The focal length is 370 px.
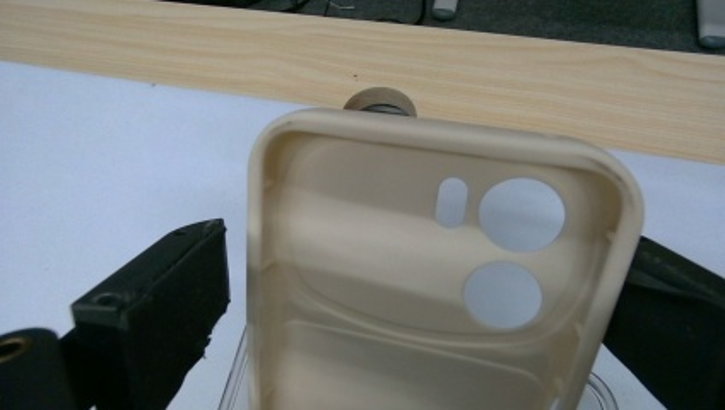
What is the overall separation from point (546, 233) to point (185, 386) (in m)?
0.186

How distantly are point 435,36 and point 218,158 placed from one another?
16.8 cm

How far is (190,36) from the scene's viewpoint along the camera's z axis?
0.282 meters

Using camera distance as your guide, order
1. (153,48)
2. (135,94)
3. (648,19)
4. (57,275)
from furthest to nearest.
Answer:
(648,19), (153,48), (135,94), (57,275)

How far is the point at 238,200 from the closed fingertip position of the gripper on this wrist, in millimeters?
122

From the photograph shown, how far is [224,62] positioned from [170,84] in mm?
42

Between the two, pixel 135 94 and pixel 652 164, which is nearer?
pixel 652 164

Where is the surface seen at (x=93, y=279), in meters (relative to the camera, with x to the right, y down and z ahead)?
(-0.145, 0.040, 0.199)

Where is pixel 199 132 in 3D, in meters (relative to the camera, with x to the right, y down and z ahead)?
(-0.100, -0.044, 0.227)

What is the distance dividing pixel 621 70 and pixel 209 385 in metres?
0.294

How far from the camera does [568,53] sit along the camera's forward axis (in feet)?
0.788

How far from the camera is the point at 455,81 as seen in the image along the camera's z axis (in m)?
0.243

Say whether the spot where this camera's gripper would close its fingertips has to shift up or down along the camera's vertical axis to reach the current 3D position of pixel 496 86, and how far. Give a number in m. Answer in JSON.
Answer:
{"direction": "up", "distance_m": 0.083}

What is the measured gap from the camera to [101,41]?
285 mm

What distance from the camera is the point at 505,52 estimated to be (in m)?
0.247

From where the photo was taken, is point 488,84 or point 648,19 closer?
point 488,84

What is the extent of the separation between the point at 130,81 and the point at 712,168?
1.122 feet

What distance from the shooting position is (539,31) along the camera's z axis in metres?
1.044

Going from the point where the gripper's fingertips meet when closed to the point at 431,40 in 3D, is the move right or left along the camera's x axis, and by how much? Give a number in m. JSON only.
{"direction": "right", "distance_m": 0.040}

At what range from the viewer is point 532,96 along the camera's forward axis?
232 mm

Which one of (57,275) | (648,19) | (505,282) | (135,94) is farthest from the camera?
(648,19)

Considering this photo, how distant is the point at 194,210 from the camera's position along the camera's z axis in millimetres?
207

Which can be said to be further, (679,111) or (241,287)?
(679,111)

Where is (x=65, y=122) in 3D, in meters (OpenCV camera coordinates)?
(-0.195, -0.055, 0.243)

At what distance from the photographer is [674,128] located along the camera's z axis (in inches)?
8.41

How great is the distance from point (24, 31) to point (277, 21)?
0.207 metres

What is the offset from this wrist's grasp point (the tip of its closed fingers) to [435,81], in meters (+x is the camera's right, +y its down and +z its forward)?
(0.039, -0.088, 0.133)
